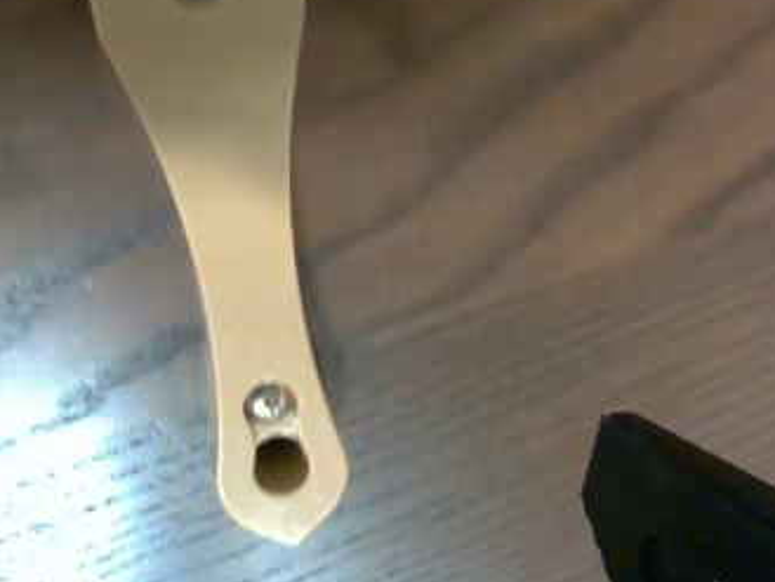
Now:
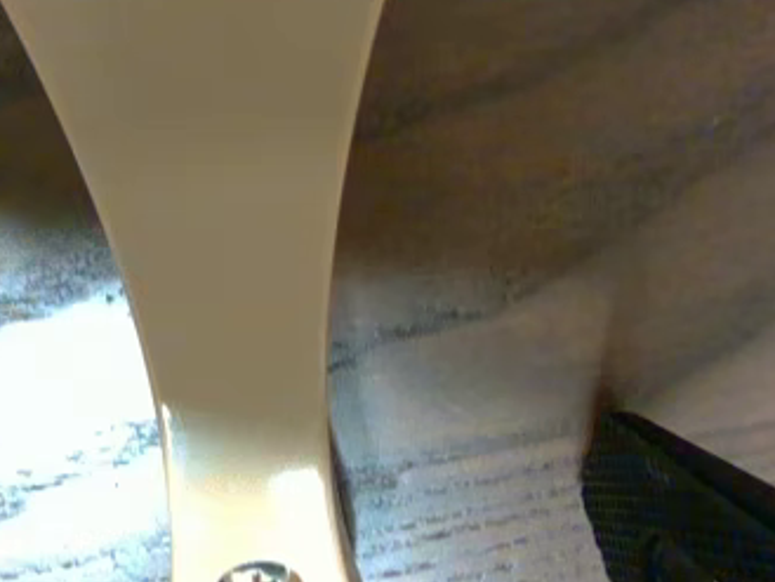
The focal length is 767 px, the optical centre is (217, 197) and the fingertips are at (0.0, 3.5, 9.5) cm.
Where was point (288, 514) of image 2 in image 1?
[284, 335]
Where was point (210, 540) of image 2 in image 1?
[233, 371]
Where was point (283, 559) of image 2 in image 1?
[282, 378]
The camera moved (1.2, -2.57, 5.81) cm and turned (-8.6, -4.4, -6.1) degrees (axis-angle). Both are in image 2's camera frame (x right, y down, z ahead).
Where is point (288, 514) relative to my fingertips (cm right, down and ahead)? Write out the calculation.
Match in image 1: (284, 335)
Lens distortion: small
Without the rotation = (284, 335) rotated by (8.6, 4.4, 6.1) degrees = (333, 229)
Shift in y = 229 - 514 = -285 px
Pixels from centre = 229 - 197 = 32 px
Depth = (focal length × move down - pixels from centre × move ahead) / shift = (767 × (-2.57) - 32 × 5.81) / (-285) = (-1971.19 - 185.92) / (-285) = -2157.11 / (-285) = 7.6 cm
Right of the camera = (x - centre x) × depth / focal length = (288 - 217) × 7.6 / 767 = 0.7 cm
Down from the camera = (y - centre y) × depth / focal length = (514 - 197) × 7.6 / 767 = 3.1 cm
From the fingertips = (right, down, depth) - fingertips = (0.7, 3.1, 7.6) - (0.0, 3.5, 9.5) = (0.7, -0.4, -1.9) cm
Would closing now pinch that exact spot? maybe
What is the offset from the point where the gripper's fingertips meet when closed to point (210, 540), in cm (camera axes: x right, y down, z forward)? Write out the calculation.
Match in image 1: (233, 371)
Lens distortion: small
Without the rotation = (233, 371) rotated by (8.6, 4.4, 6.1) degrees = (279, 257)
Shift in y = 257 - 540 = -283 px
Pixels from centre = 257 - 197 = 60 px
Depth = (focal length × move down - pixels from centre × move ahead) / shift = (767 × (-2.57) - 60 × 5.81) / (-283) = (-1971.19 - 348.6) / (-283) = -2319.79 / (-283) = 8.2 cm
Right of the camera = (x - centre x) × depth / focal length = (210 - 217) × 8.2 / 767 = -0.1 cm
Down from the camera = (y - centre y) × depth / focal length = (540 - 197) × 8.2 / 767 = 3.7 cm
From the fingertips = (right, down, depth) - fingertips = (-0.1, 3.7, 8.2) - (0.0, 3.5, 9.5) = (-0.1, 0.2, -1.3) cm
Would closing now pinch that exact spot? yes
